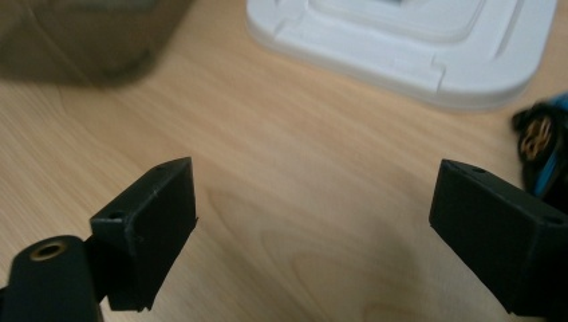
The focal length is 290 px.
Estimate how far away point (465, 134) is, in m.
0.14
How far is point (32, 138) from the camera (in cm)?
14.9
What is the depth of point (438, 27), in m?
0.16
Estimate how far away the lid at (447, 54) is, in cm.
14.8
